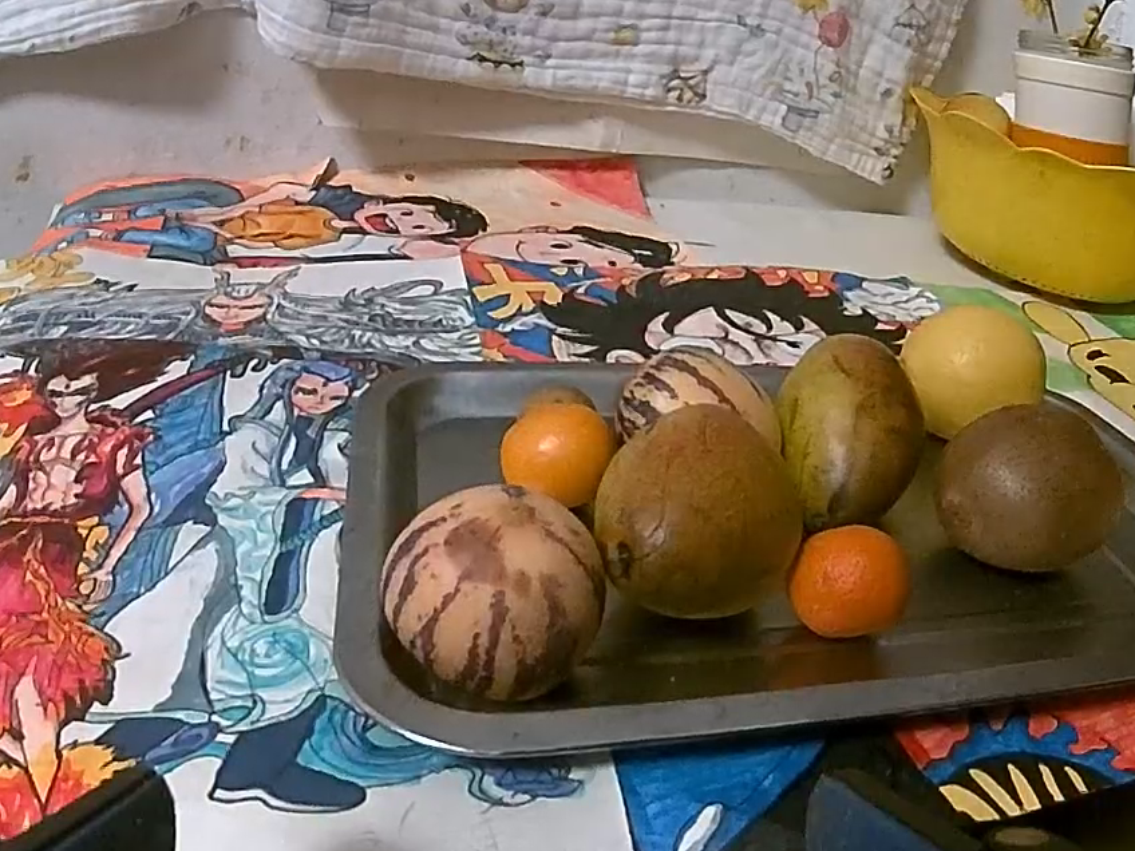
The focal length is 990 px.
- Does the yellow lemon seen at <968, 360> sit sideways between the striped melon-like fruit seen at <493, 584> and the image's right edge?
- Yes
- From the camera, which is not to the left of the other, the striped melon-like fruit seen at <493, 584> or the yellow lemon?
- The yellow lemon
